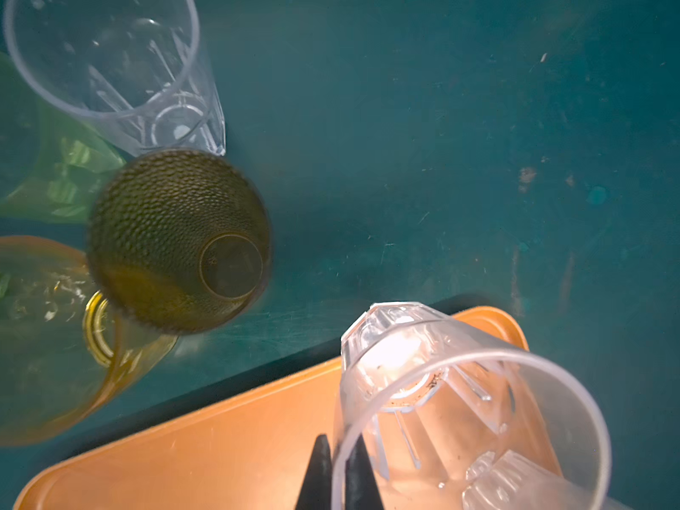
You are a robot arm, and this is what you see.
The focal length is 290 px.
Q: I want to know how far pixel <595, 311> is from the camera. Answer in centimetres.
A: 24.9
Q: What is the distance between the camera and pixel <182, 480> (centimetres)?
A: 19.0
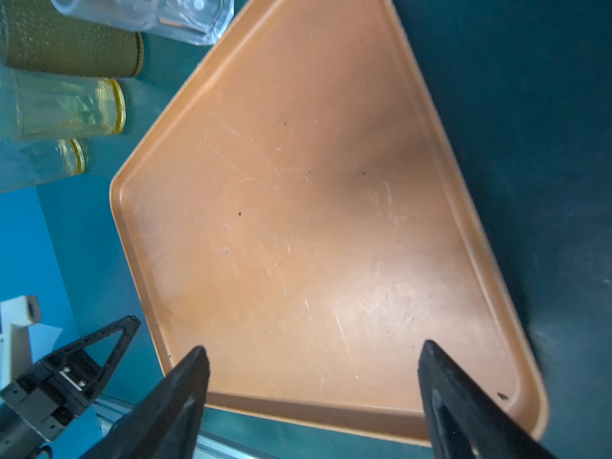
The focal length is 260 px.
Q: I want to know how far pixel <503, 369> is from the camera. Answer in centimetres.
A: 13.2
Q: What is the distance between the camera and pixel <507, 376> (centimetres)?
A: 13.2
